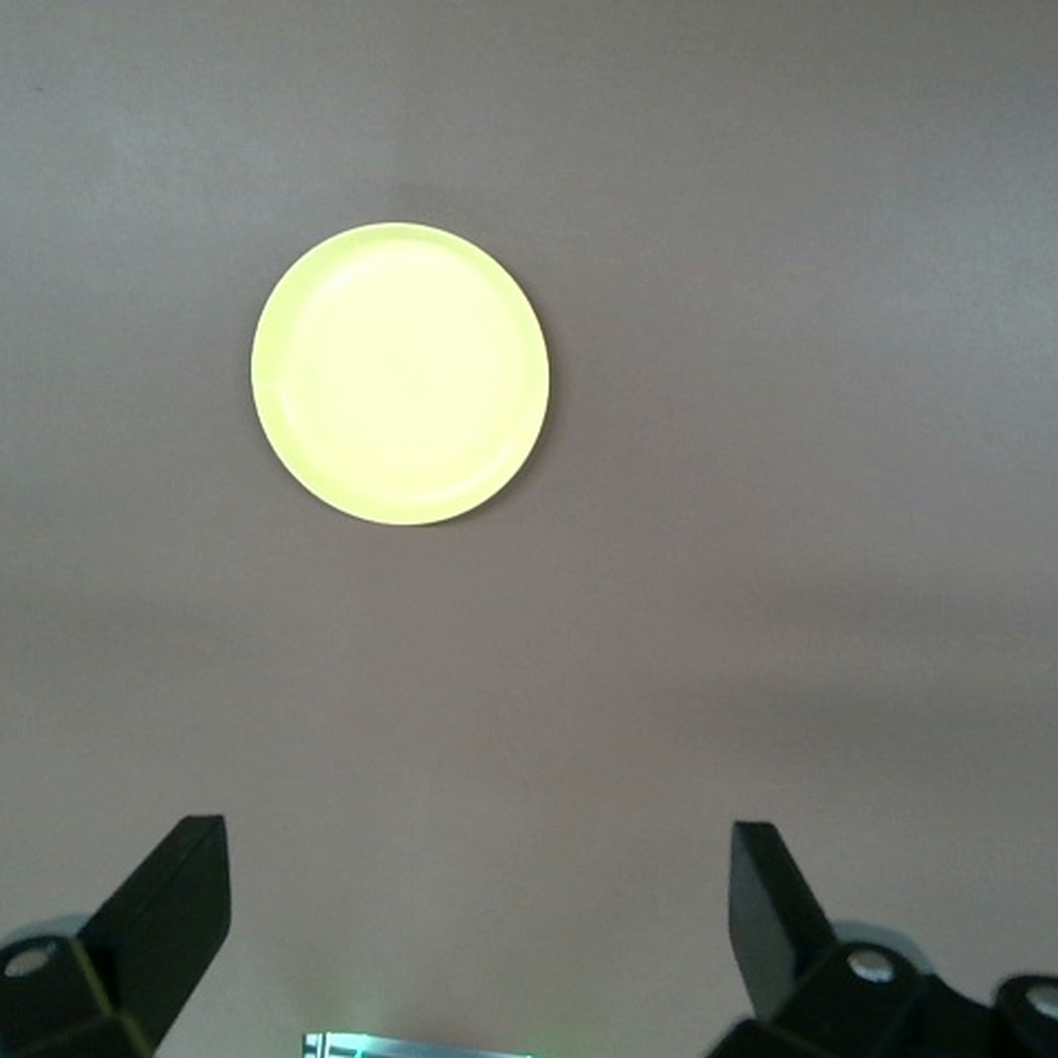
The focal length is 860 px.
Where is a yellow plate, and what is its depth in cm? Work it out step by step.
Location: (400, 369)
Edge pixels: (400, 223), (400, 523)
Size in pixels = 523 - 223 = 300 px
Actual size: about 18.5 cm
Depth = focal length * actual size / size in pixels = 860 * 18.5 / 300 = 53.0 cm
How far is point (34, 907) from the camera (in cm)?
63.3
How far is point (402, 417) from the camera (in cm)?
54.5
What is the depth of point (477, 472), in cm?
54.9
